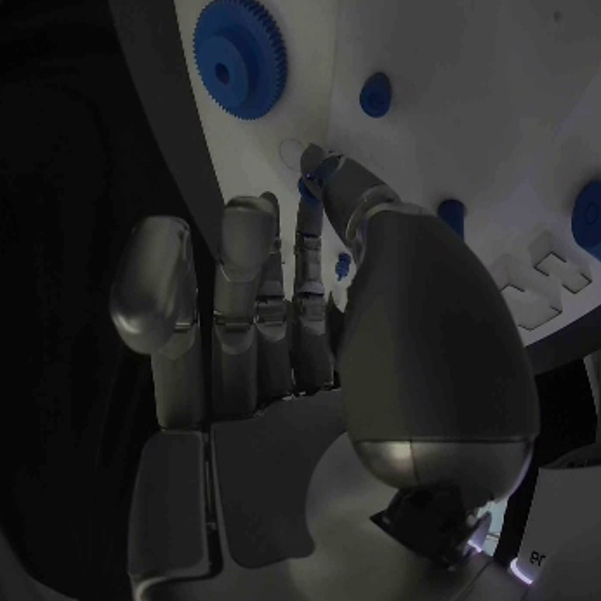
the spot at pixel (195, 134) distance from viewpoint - 18.0 centimeters
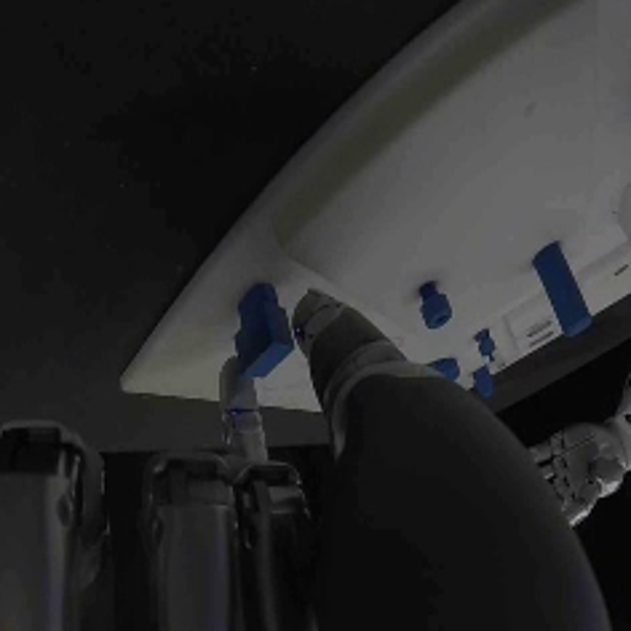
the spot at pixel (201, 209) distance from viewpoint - 12.2 centimeters
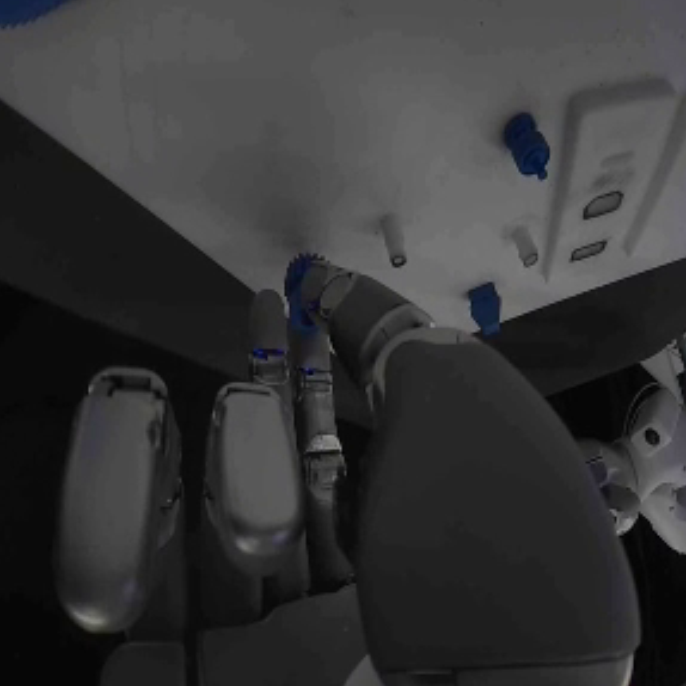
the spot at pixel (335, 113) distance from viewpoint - 10.1 centimeters
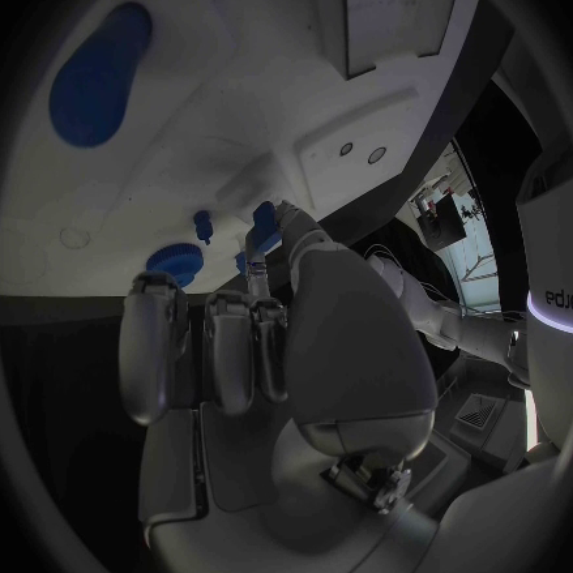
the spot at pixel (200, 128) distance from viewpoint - 7.1 centimeters
